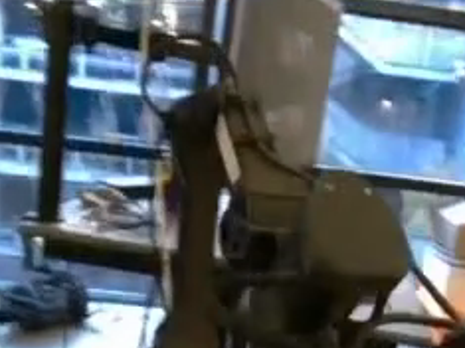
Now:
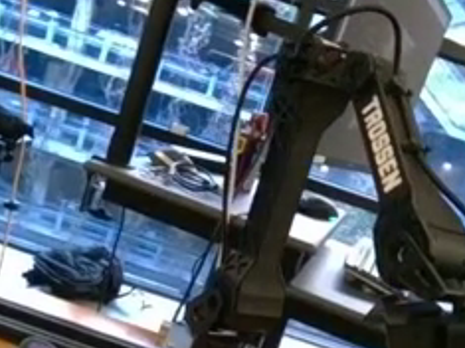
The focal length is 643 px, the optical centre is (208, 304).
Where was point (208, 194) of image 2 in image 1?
[142, 230]
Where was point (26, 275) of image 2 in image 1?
out of view
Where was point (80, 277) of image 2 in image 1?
[45, 307]
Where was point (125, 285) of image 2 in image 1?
[92, 303]
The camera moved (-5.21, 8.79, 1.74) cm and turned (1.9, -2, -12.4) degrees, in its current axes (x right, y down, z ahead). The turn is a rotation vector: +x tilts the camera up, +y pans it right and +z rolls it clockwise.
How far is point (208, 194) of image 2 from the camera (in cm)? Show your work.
Match in image 1: (142, 230)
Lens distortion: small
Without the rotation = (142, 230) rotated by (-1.9, 2, 12.4) degrees = (180, 242)
Parallax in y = 242 - 194 = 48 px
Pixels from centre = 242 - 304 = -62 px
Depth = (focal length * move down - pixels from centre * move ahead) / parallax = (643 * 8.79 - (-62) * 1.74) / 48 = (5651.97 - (-107.88)) / 48 = 5759.85 / 48 = 120.0 cm
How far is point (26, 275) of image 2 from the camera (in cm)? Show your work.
Match in image 1: out of view, so can't triangulate
Depth by eye ≈ 313.7 cm
